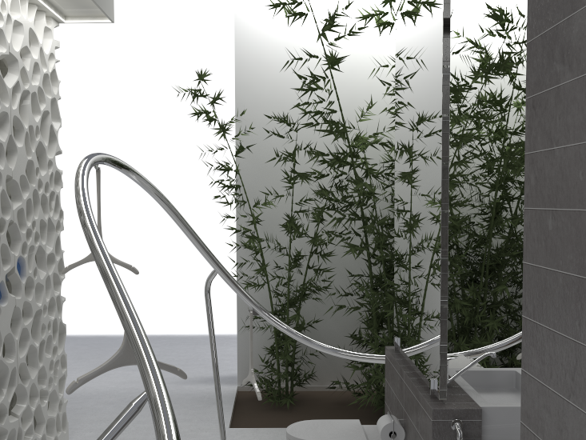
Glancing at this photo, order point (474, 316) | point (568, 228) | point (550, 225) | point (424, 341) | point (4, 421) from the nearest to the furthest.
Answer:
point (568, 228)
point (550, 225)
point (424, 341)
point (4, 421)
point (474, 316)

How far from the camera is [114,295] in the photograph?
2.43 meters

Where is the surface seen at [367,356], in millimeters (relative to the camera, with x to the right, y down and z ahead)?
(493, 906, 4700)

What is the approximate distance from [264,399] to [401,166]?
11.9 feet

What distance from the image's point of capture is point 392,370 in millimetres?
3726

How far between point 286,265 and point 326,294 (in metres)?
0.48

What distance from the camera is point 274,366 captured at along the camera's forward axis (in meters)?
6.92

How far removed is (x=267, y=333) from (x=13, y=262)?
3.21 meters

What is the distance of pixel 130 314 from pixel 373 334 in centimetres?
433

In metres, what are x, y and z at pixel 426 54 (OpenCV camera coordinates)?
(0.57, -0.71, 3.10)

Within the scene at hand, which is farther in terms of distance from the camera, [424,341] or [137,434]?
[137,434]

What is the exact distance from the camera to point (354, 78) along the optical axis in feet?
22.5

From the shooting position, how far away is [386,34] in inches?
270

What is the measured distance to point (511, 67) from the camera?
544cm

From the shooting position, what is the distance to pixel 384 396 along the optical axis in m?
5.89

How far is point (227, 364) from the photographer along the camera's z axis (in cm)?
784

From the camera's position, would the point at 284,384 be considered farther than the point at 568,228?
Yes

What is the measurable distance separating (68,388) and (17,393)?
232 cm

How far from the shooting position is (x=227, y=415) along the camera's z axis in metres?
5.96

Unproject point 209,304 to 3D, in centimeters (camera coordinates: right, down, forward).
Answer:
(-57, 57, 476)

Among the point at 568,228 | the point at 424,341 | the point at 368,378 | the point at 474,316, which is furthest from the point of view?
the point at 474,316

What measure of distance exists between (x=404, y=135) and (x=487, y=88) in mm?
3604

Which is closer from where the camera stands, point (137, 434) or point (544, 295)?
point (544, 295)
